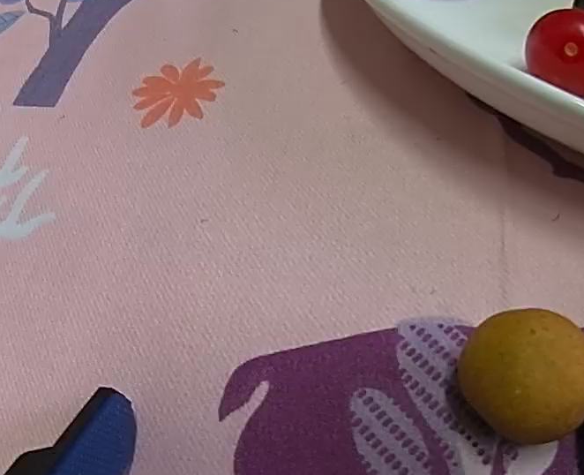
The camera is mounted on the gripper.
The spot at (139, 366): more than 20 centimetres from the lens or not? True or false?
Answer:
false
How far is the spot at (160, 331) from where the picture was taken? (in cm)
Answer:
12.8 centimetres
I need to know if the spot at (70, 357) is closer than 5.6 centimetres to the camera. True or false?
Answer:
false
Identify the one closer to the camera: the spot at (108, 319) or the spot at (231, 157).
Answer:
the spot at (108, 319)
How far do you reckon the spot at (135, 260) is from the spot at (61, 273)? (in cm)
Answer:
2.3 centimetres
distance camera the spot at (135, 260)
(in cm)
Answer:
14.1 centimetres
